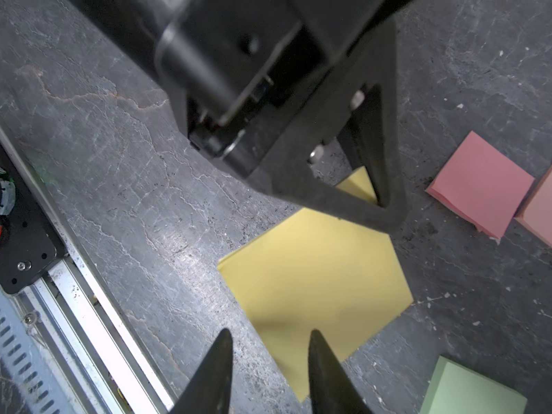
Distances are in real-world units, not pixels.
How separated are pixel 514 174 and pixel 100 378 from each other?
47.3 centimetres

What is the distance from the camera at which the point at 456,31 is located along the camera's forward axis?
25.5 cm

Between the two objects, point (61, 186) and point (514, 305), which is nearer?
point (514, 305)

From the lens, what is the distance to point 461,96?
25.1 cm

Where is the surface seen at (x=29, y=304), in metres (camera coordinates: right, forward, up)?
(-0.267, 0.246, -0.099)

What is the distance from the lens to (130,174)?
0.255 metres

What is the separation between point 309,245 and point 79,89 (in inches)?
12.72

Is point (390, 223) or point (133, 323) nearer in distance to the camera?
point (390, 223)

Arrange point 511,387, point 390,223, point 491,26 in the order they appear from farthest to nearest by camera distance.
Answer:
point 491,26, point 511,387, point 390,223

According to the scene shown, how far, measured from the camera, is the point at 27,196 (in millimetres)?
250

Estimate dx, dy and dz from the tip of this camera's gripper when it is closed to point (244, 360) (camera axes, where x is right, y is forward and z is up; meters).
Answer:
(-0.032, 0.143, -0.096)

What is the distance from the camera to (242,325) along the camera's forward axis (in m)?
0.240

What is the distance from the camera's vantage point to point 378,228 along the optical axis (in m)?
0.104

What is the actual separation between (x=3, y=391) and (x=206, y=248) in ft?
0.835

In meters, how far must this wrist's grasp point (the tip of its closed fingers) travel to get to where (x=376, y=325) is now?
0.057

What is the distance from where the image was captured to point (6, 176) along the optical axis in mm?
247

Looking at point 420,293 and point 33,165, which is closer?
point 420,293

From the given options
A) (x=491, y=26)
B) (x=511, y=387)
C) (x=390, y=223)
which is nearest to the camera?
(x=390, y=223)

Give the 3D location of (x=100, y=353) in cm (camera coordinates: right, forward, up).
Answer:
(-18.5, 24.3, -14.5)

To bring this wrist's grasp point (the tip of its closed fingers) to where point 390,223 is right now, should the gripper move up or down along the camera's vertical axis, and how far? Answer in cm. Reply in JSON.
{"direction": "up", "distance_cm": 4.4}

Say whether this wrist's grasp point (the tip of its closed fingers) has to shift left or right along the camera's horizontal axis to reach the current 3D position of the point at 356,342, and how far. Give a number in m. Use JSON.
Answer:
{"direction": "right", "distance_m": 0.041}

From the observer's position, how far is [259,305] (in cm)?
9.7

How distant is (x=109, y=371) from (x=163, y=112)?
26.4 cm

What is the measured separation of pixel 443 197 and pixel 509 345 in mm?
151

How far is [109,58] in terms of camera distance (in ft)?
0.870

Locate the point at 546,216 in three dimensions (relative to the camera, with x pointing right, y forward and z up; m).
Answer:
(0.270, 0.236, -0.008)

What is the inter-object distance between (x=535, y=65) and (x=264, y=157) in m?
0.357
